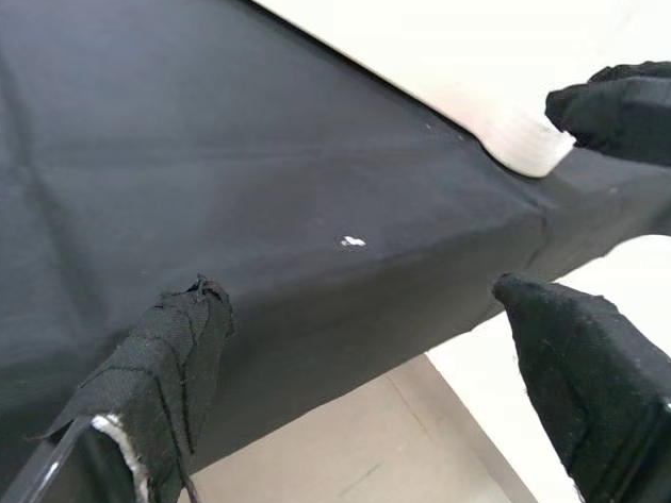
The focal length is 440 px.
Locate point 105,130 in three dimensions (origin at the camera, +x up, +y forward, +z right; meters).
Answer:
(0.052, 0.185, -0.099)

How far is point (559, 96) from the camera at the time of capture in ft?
0.89

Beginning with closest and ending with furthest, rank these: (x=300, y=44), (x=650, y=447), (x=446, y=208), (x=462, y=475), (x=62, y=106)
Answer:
1. (x=650, y=447)
2. (x=62, y=106)
3. (x=446, y=208)
4. (x=300, y=44)
5. (x=462, y=475)

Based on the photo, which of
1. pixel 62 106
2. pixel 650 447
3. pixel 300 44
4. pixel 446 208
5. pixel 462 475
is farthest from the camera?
pixel 462 475

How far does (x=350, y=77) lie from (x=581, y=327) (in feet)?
0.90

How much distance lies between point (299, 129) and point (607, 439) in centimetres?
21.0

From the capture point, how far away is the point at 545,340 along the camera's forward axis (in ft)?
0.27

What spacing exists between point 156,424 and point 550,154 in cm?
30.0

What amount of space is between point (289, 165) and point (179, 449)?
0.16 metres

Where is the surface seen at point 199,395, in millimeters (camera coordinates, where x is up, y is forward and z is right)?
(-27, 81, -26)

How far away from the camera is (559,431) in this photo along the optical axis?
7.9 cm

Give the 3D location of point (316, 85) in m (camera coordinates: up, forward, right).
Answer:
(0.109, 0.282, -0.012)

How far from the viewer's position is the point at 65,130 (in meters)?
0.18

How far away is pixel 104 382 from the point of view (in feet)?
0.20

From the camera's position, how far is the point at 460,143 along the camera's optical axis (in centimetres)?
30.9

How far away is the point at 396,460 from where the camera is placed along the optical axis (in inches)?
32.58

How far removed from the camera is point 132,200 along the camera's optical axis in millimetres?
166

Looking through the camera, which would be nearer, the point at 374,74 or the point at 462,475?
the point at 374,74

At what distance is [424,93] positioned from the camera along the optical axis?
1.023 feet

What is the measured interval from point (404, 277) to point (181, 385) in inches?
6.03

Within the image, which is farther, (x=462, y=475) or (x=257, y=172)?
(x=462, y=475)

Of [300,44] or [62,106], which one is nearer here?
[62,106]

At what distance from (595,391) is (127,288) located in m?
0.13
